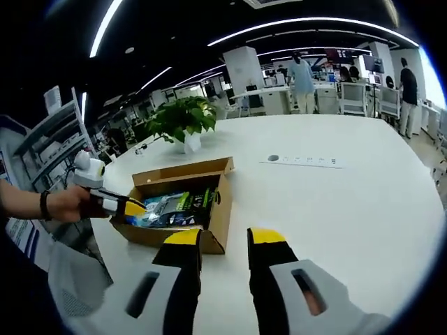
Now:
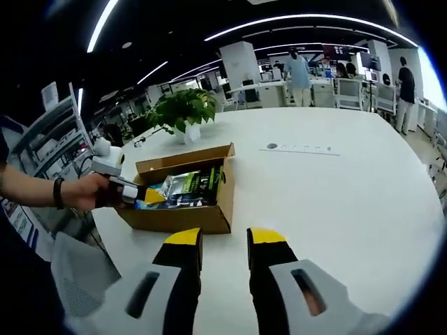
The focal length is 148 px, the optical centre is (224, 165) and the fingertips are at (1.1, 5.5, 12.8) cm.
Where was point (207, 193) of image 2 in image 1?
[200, 211]
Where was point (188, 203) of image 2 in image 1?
[181, 220]
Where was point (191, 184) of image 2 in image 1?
[185, 203]
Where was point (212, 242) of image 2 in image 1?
[206, 262]
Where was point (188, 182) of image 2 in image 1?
[182, 201]
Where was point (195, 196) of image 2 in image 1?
[188, 214]
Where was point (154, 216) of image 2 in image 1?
[148, 231]
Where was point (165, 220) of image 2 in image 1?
[159, 237]
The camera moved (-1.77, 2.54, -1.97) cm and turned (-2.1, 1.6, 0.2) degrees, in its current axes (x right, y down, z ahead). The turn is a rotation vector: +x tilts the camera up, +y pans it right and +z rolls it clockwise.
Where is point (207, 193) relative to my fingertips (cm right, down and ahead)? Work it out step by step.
Match in image 1: (200, 211)
Lens distortion: too large to triangulate
Depth by eye ≈ 29.2 cm
Right of the camera ≈ -3.4 cm
Down from the camera ≈ 5.7 cm
From the fingertips = (right, down, depth) − fingertips = (-3.4, 5.7, 29.2) − (1.1, 5.5, 12.8) = (-4.5, 0.2, 16.4) cm
Between the fingers? no
